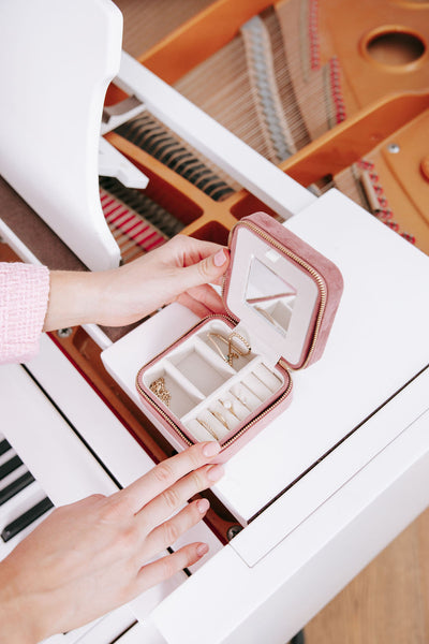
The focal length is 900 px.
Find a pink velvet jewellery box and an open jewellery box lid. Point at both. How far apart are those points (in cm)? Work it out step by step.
Pink velvet jewellery box: at (246, 341), depth ~ 55.9 cm
Open jewellery box lid: at (280, 291), depth ~ 51.7 cm
Gap in the image plane ~ 3.5 cm
Depth gap = 55.9 - 51.7 = 4.2 cm
Distance = sqrt(gap in the image plane**2 + depth gap**2) = sqrt(3.5**2 + 4.2**2) = 5.5 cm
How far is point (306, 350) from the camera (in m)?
0.519
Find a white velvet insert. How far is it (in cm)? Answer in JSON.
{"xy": [212, 383], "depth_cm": 56.7}
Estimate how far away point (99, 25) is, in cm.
50.6
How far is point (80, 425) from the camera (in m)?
0.582
